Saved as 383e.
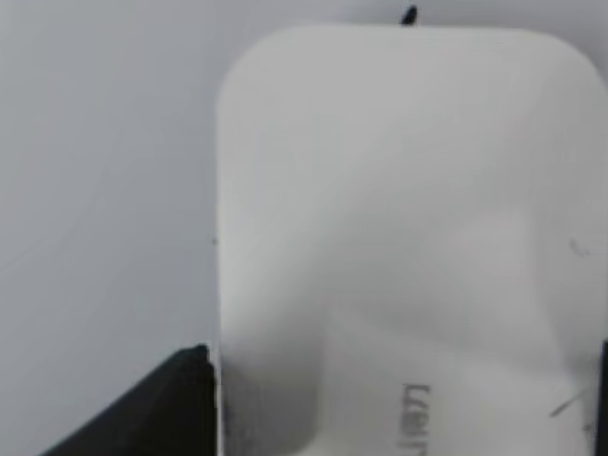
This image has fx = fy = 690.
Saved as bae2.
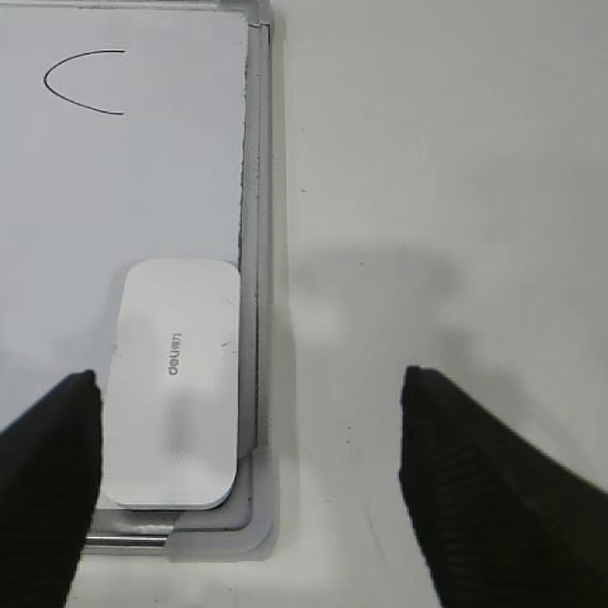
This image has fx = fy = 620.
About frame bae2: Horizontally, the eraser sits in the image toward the left.
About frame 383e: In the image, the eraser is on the right.
